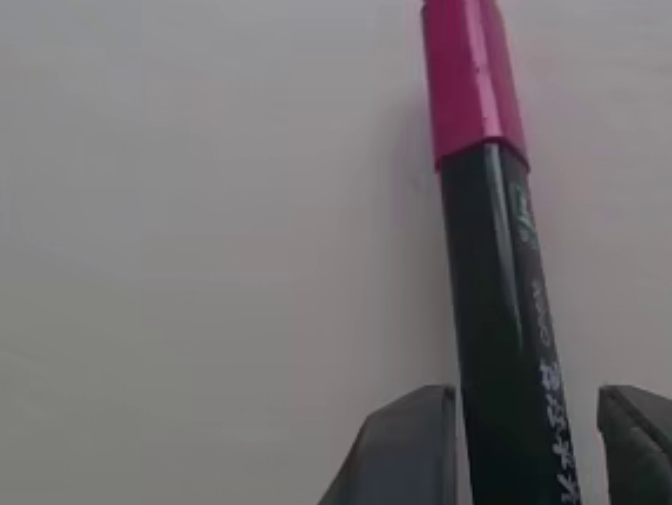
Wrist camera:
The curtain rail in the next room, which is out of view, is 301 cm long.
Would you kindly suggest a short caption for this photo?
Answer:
Pen between gripper fingers
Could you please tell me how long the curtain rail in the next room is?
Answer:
The curtain rail in the next room is 301 cm long.
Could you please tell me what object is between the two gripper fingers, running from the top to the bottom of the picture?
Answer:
A black marker with a magenta cap
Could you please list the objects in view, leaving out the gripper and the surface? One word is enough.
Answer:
Marker
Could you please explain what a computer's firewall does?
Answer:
A firewall monitors network traffic and blocks connections that its rules don't allow.
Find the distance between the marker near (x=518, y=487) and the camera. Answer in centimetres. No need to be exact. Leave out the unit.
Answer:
9
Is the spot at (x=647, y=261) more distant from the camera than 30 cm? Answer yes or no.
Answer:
no
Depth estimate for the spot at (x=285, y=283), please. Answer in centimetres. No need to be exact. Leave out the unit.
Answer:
12
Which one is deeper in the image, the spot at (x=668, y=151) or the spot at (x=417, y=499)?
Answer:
spot at (x=668, y=151)
